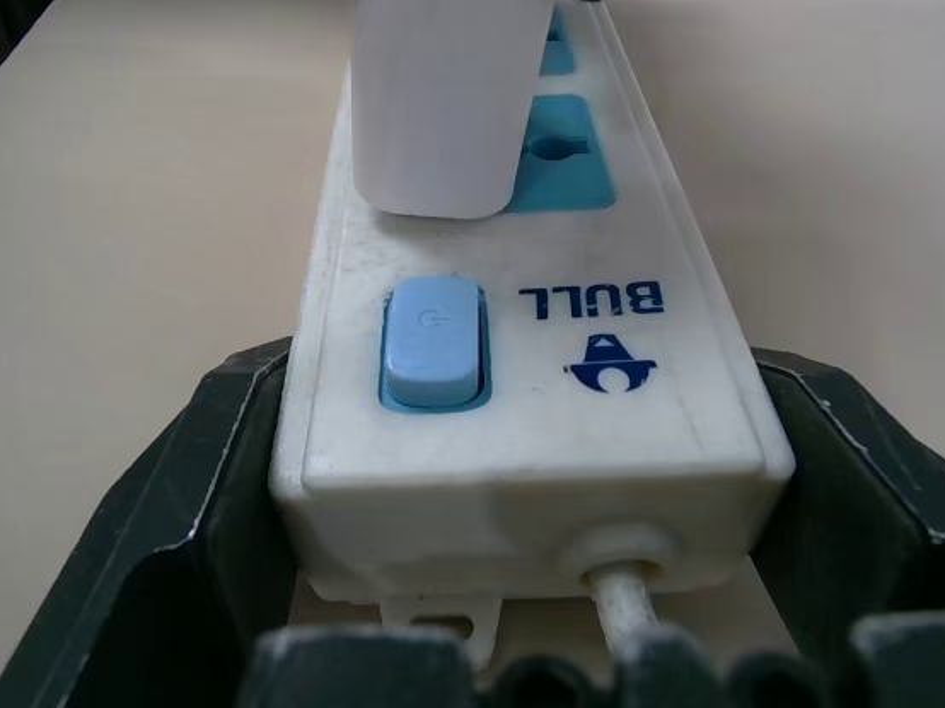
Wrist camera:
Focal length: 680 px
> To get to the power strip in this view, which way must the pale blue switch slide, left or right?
right
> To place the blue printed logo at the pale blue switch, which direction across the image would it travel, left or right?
left
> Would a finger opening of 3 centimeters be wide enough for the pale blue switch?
yep
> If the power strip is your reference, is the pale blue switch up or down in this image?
up
